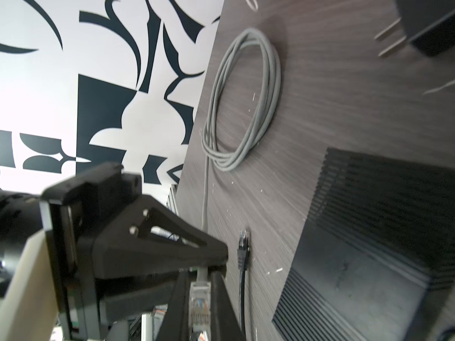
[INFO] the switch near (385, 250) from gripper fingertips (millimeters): 95
